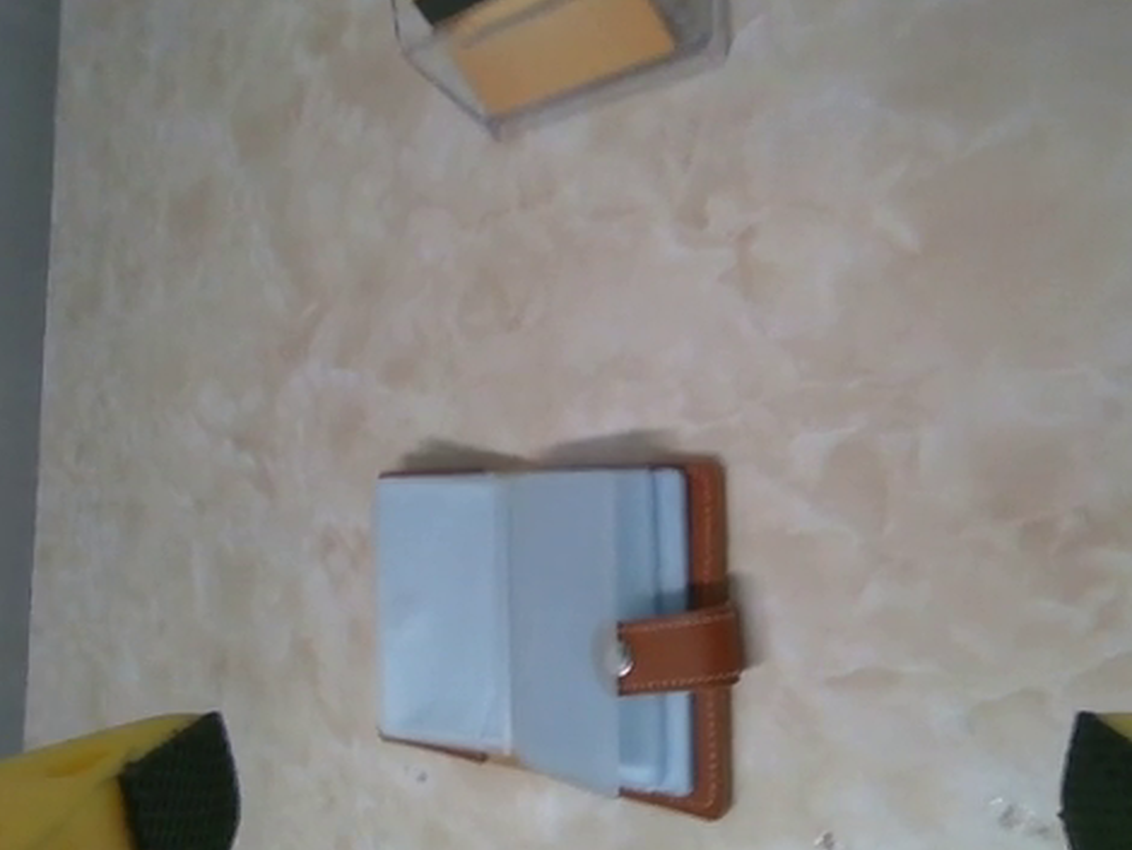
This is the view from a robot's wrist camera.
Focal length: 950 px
<question>What gripper opening do I need for the card holder @ x=579, y=670?
A. 96 millimeters
B. 169 millimeters</question>
<answer>A</answer>
<question>How far is the card holder @ x=579, y=670 from me, looking through this camera?
A. 132 millimeters
B. 1362 millimeters
C. 625 millimeters
D. 287 millimeters</question>
<answer>D</answer>
